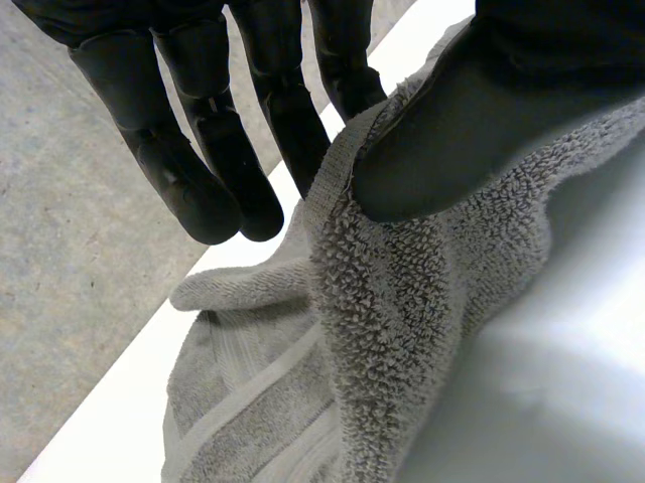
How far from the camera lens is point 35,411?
22.07 inches

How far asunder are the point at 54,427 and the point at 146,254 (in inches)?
11.08

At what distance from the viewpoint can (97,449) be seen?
449 mm

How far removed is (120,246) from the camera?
0.604m

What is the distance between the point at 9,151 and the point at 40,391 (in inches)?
13.35

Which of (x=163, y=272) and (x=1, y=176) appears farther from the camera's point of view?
(x=163, y=272)

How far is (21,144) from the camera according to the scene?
1.741ft

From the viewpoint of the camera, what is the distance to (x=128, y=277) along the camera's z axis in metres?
0.612

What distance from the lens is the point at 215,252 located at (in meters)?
0.632

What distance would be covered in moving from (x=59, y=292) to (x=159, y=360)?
20.4cm

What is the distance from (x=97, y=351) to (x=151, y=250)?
173mm

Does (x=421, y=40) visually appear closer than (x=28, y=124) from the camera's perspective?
No

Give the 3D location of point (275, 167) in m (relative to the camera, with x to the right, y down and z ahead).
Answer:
(-0.088, -0.143, 0.729)

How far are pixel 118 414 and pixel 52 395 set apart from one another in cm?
17.9

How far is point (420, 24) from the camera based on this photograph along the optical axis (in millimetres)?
712

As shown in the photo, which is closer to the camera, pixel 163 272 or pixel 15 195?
pixel 15 195

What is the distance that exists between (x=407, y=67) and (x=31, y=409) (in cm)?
74.5

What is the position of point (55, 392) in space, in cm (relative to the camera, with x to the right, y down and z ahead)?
(-39.0, 21.7, 57.2)

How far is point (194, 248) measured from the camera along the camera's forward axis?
0.662 metres

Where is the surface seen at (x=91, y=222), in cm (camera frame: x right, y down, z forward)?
(-34.3, -3.3, 58.1)

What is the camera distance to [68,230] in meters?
0.566
